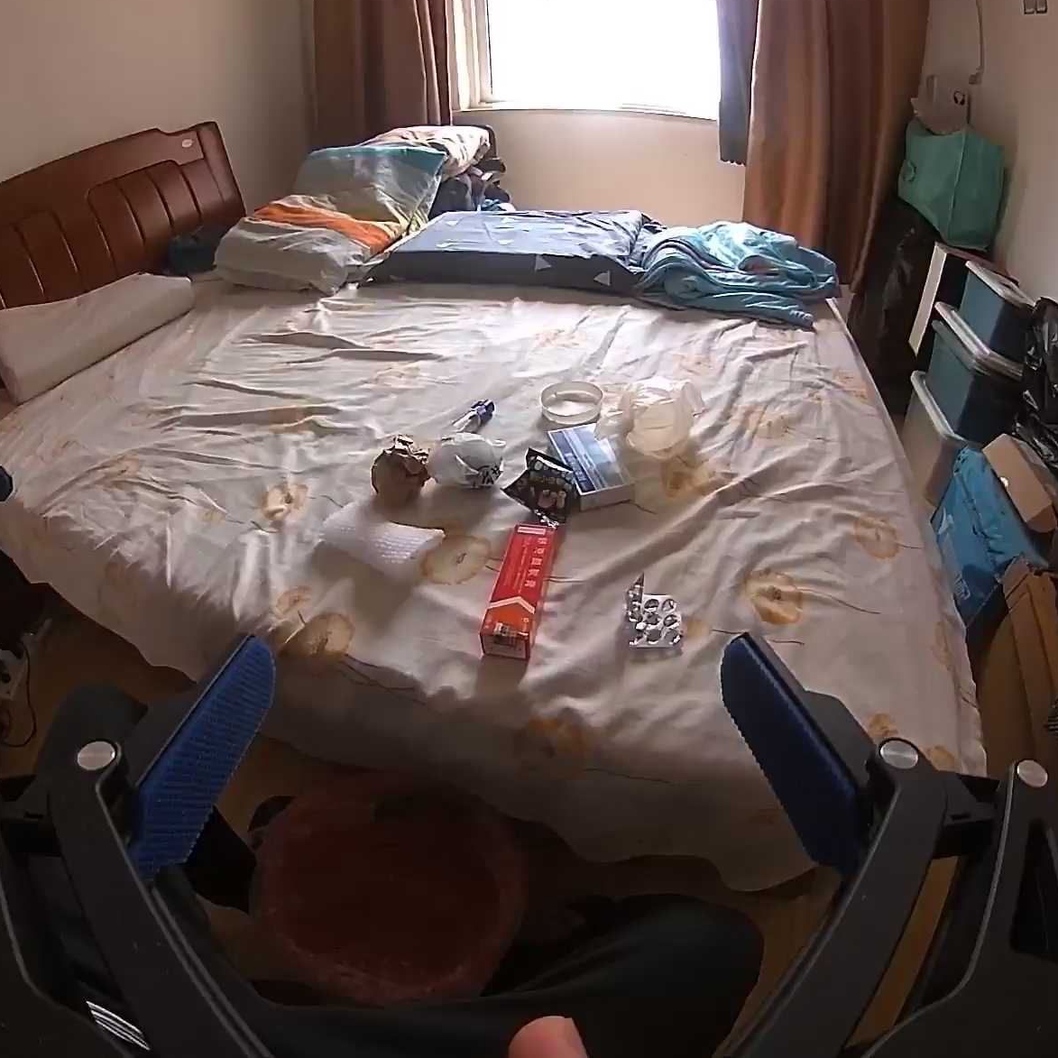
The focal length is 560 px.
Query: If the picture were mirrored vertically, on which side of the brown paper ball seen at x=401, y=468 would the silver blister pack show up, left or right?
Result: right
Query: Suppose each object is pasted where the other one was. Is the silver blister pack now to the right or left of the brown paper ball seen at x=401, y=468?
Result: left
